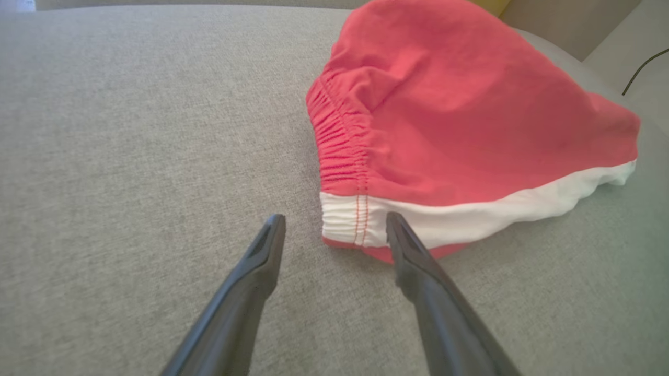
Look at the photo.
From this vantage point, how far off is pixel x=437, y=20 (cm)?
Its depth is about 12.6 cm.

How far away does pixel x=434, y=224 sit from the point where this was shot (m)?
0.122 m, roughly.

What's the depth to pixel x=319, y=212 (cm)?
It's about 12.9 cm away.

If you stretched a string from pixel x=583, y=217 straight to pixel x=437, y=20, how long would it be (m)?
Roughly 0.181 m.

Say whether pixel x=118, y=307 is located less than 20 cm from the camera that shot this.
yes

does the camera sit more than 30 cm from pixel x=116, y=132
no

